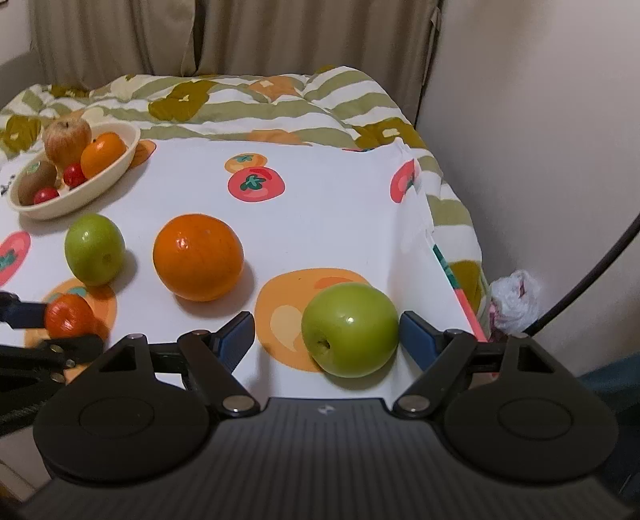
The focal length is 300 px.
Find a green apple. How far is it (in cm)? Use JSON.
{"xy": [350, 322], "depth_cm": 13.9}
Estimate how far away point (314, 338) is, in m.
0.152
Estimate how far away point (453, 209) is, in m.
0.542
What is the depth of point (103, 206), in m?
0.242
